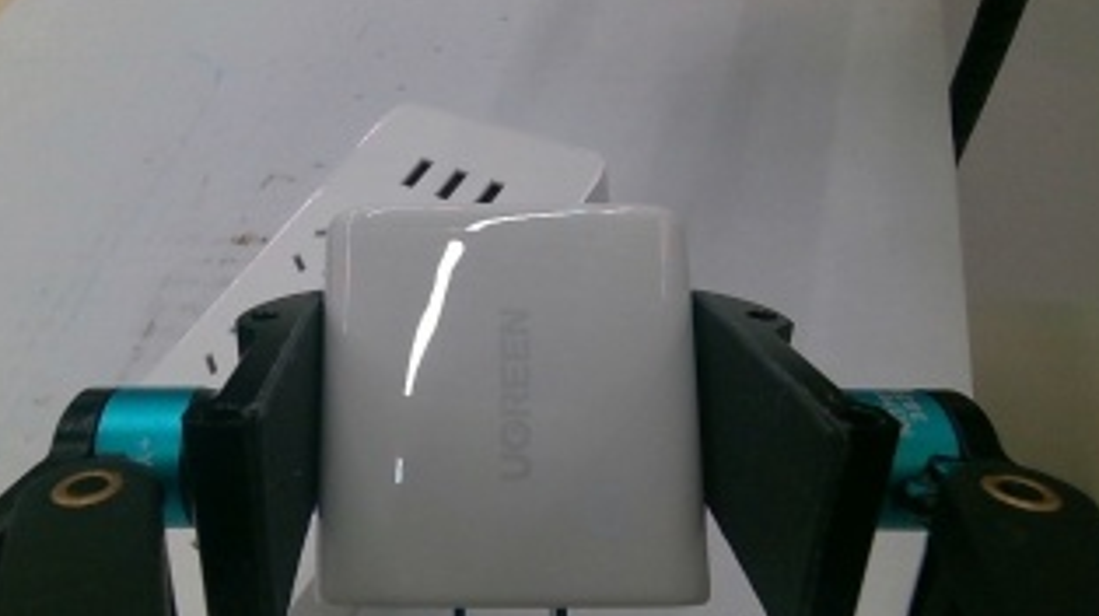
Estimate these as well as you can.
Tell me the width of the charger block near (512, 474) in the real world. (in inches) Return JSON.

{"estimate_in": 1.6}

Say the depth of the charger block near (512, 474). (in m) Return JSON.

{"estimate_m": 0.080}

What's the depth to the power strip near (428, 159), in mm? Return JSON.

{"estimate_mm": 253}

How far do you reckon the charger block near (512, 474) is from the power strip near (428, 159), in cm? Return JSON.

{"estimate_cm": 18.9}

